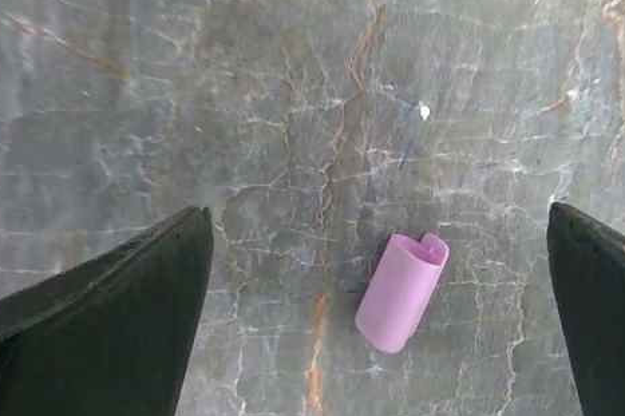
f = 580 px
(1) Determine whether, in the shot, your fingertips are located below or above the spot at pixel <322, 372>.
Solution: Above.
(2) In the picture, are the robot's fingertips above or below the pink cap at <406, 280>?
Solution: Above.
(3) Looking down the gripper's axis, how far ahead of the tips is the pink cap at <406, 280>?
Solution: Approx. 1.5 cm.
